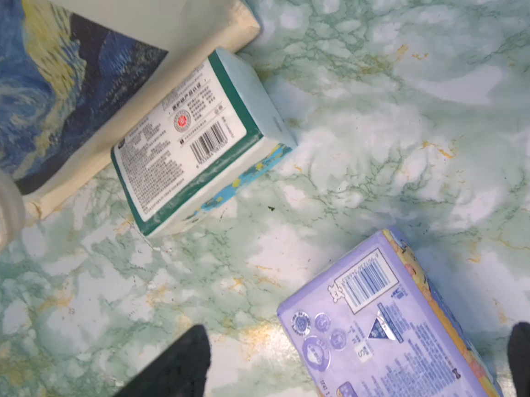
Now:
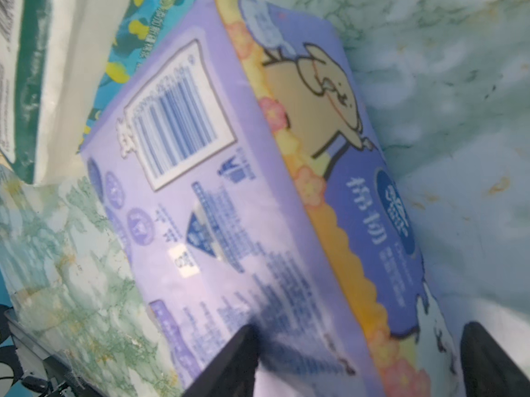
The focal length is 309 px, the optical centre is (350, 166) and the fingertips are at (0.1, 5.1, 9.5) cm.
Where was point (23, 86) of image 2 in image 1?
[191, 184]
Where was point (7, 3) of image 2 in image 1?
[211, 148]
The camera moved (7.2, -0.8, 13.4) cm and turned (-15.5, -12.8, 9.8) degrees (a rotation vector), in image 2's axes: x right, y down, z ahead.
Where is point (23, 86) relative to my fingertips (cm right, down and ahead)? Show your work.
Match in image 1: (191, 184)
Lens distortion: small
Without the rotation = (191, 184) rotated by (15.5, 12.8, -9.8) degrees = (267, 121)
Parallax in x = 267 - 23 = 244 px
Pixels from centre = 267 - 350 = -83 px
Depth = (focal length * move right - pixels from centre * move ahead) / parallax = (309 * 7.2 - (-83) * 13.4) / 244 = (2224.8 - (-1112.2)) / 244 = 3337 / 244 = 13.7 cm
Right of the camera ≈ -14.6 cm
Down from the camera ≈ -3.3 cm
From the fingertips = (right, down, depth) - fingertips = (-14.6, -3.3, 13.7) - (0.1, 5.1, 9.5) = (-14.7, -8.4, 4.2) cm
Between the fingers? no
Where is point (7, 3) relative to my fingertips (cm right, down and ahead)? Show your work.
Match in image 1: (211, 148)
Lens distortion: small
Without the rotation = (211, 148) rotated by (15.5, 12.8, -9.8) degrees = (276, 83)
Parallax in x = 276 - 7 = 269 px
Pixels from centre = 276 - 350 = -74 px
Depth = (focal length * move right - pixels from centre * move ahead) / parallax = (309 * 7.2 - (-74) * 13.4) / 269 = (2224.8 - (-991.6)) / 269 = 3216.4 / 269 = 12.0 cm
Right of the camera ≈ -13.4 cm
Down from the camera ≈ -5.9 cm
From the fingertips = (right, down, depth) - fingertips = (-13.4, -5.9, 12.0) - (0.1, 5.1, 9.5) = (-13.5, -11.0, 2.5) cm
Between the fingers? no
